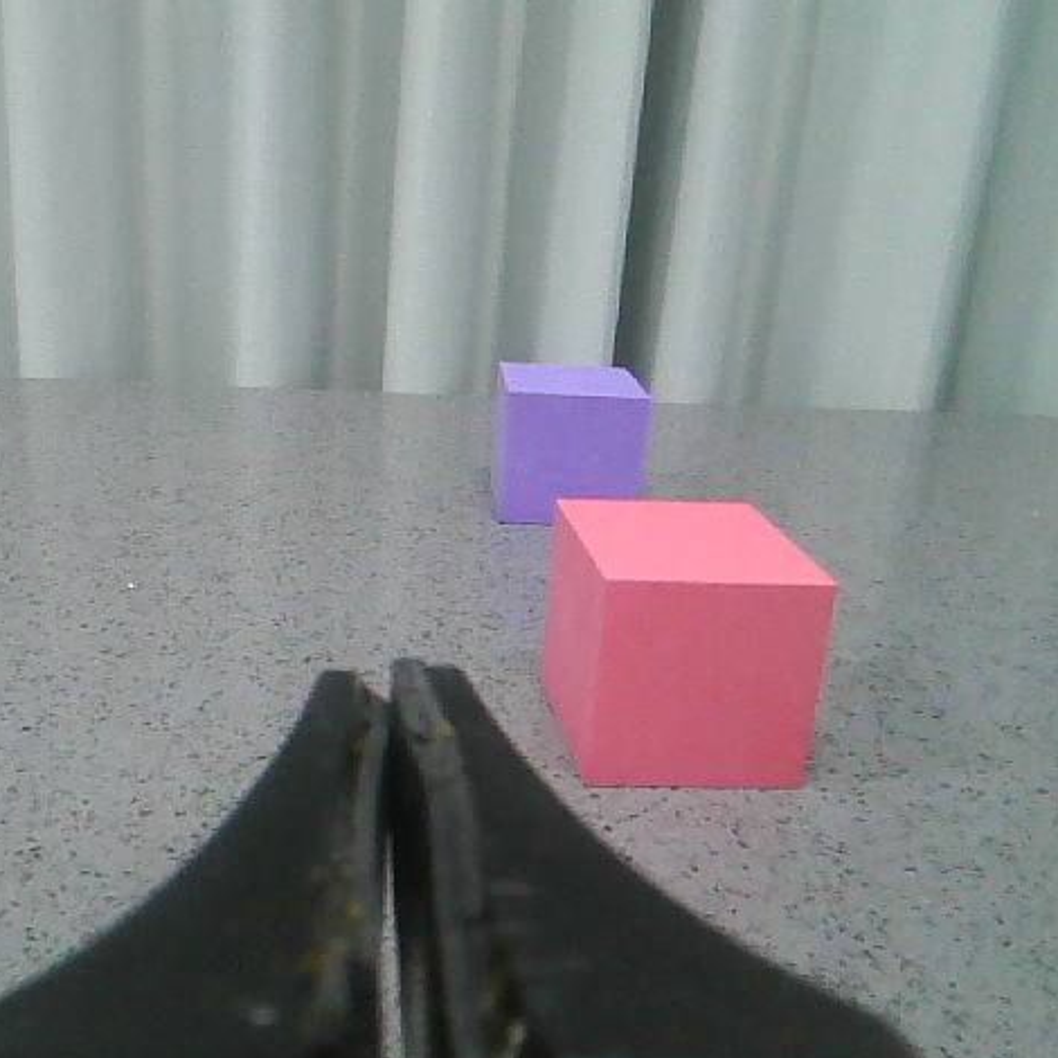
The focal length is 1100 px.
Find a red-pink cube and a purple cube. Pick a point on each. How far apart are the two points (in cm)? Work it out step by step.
Red-pink cube: at (687, 642), depth ≈ 28.6 cm
Purple cube: at (568, 442), depth ≈ 47.6 cm
Offset across the image ≈ 6.0 cm
Depth offset = 47.6 - 28.6 = 19.0 cm
Distance = √(offset across the image² + depth offset²) = √(6.0² + 19.0²) = 19.9 cm
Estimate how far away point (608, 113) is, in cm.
66.8
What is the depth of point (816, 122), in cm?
70.1
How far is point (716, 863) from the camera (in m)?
0.270
